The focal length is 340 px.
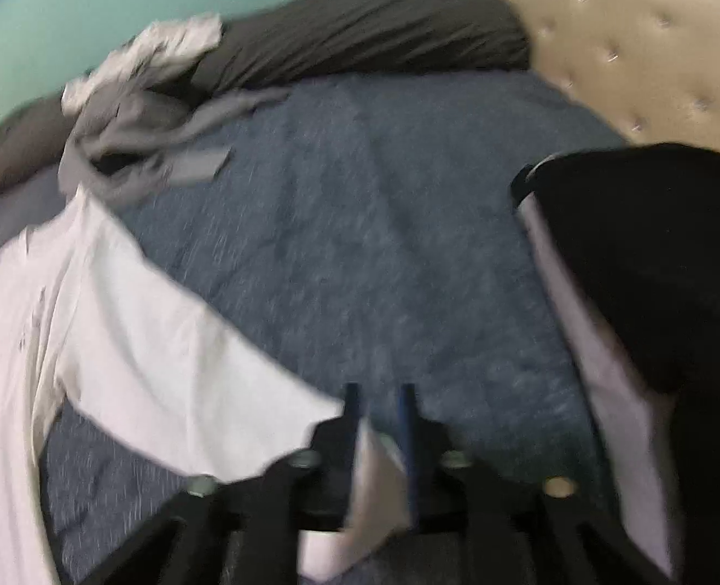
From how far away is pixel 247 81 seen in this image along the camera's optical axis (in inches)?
22.09

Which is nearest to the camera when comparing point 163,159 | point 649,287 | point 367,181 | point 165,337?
point 649,287

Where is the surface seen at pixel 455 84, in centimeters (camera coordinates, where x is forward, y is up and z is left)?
(53.0, 39.5, -17.3)

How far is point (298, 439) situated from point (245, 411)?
0.040m

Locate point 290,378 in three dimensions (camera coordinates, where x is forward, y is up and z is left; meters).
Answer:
(0.206, -0.054, 0.044)

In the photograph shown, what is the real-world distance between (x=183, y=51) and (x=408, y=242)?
0.686m

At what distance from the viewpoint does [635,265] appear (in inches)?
5.07

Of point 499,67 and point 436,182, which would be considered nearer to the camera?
point 436,182

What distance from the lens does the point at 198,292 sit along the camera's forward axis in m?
0.265

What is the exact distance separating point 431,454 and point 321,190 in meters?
0.307

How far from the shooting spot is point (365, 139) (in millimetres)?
408

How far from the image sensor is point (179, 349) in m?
0.218

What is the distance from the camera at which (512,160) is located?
0.352m

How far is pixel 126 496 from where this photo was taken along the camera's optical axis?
0.523 ft

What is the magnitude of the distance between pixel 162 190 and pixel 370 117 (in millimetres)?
314

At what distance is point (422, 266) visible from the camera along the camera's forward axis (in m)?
0.259

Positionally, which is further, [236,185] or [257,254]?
[236,185]

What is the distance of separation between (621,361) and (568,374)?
0.057 meters

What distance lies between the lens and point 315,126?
0.452m

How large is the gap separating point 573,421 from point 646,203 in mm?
139

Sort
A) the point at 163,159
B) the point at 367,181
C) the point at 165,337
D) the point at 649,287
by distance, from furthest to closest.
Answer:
the point at 163,159 → the point at 367,181 → the point at 165,337 → the point at 649,287

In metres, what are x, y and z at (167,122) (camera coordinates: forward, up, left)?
(0.481, 0.309, 0.350)

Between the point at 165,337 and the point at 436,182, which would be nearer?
the point at 165,337
